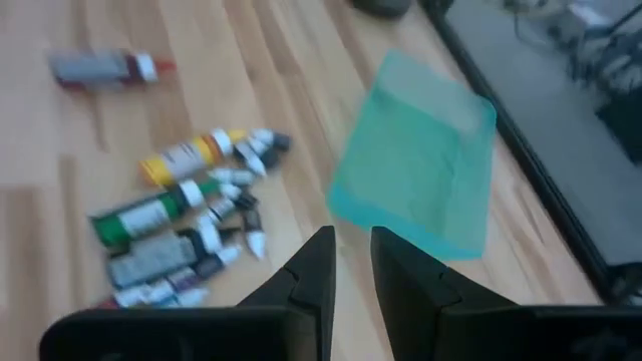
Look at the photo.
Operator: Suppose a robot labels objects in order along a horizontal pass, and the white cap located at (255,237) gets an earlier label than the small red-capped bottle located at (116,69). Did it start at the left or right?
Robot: Right.
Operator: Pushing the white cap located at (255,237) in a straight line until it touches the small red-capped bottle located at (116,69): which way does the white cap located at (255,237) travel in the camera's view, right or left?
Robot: Left.
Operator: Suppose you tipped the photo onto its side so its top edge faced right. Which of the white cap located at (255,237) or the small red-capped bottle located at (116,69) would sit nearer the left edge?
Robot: The white cap.
